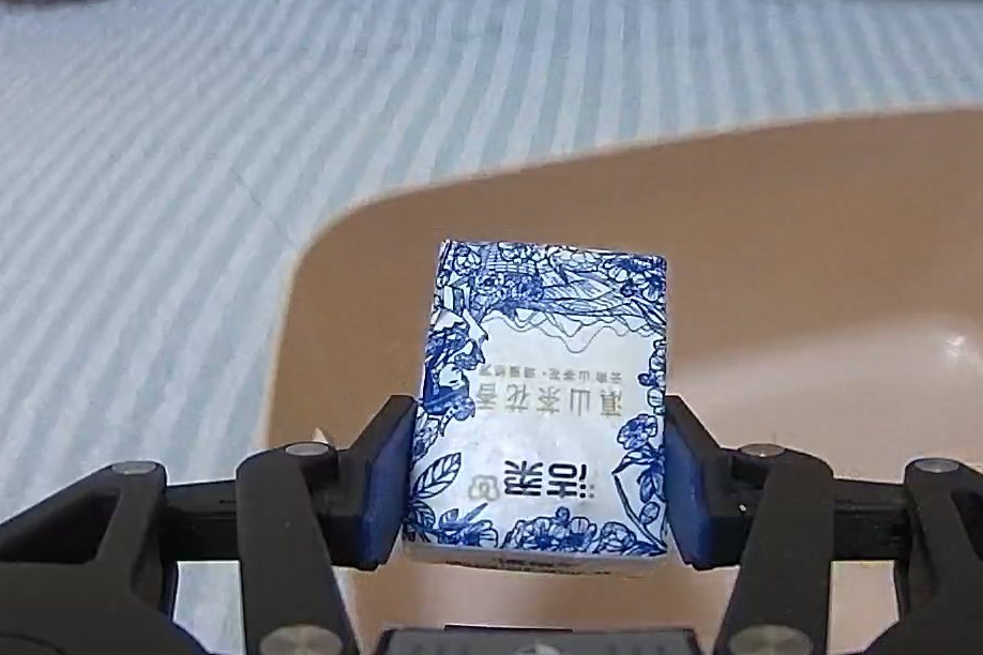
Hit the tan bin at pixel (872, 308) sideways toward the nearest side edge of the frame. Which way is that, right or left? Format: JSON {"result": "right"}
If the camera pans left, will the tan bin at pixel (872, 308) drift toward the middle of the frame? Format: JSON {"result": "no"}
